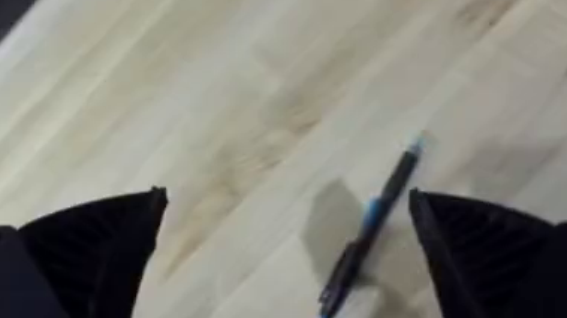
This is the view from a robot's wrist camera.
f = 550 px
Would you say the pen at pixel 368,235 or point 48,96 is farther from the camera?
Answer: The farther one is point 48,96.
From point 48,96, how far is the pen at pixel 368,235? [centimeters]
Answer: That's roughly 33.5 centimeters.
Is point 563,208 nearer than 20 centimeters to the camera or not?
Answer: No.
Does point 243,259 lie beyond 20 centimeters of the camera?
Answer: Yes.
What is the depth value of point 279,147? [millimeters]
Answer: Estimated at 422 millimeters.
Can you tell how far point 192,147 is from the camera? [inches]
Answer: Its depth is about 17.7 inches.
